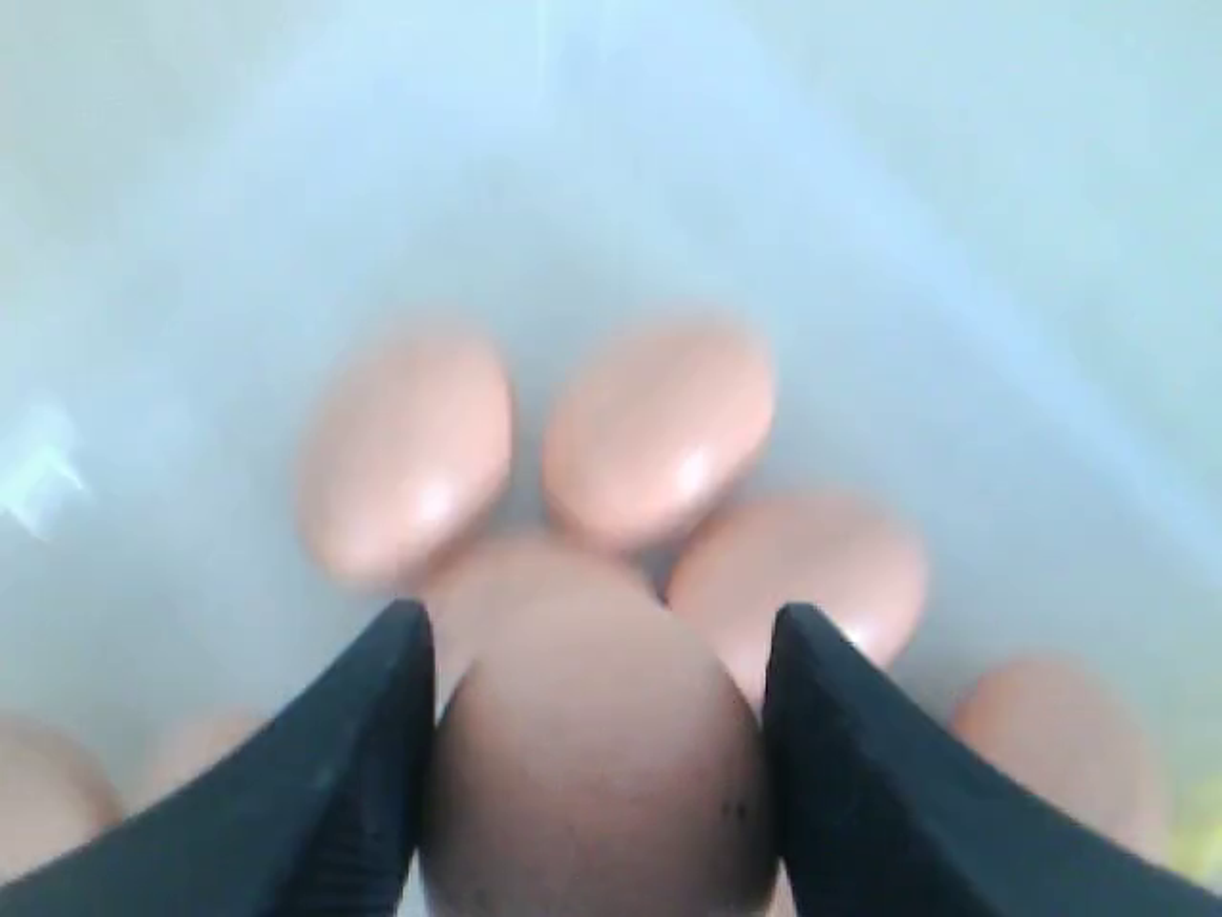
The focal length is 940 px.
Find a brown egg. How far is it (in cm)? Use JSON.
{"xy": [600, 772], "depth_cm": 9.5}
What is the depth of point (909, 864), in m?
0.070
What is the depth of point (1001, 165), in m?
0.247
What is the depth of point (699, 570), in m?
0.194
